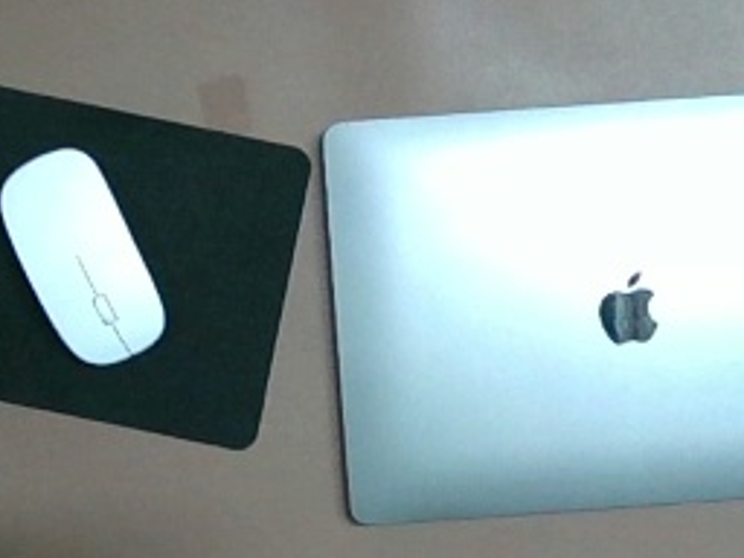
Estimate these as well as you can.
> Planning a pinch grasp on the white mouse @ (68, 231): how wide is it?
2.2 inches
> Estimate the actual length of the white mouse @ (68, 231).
4.3 inches
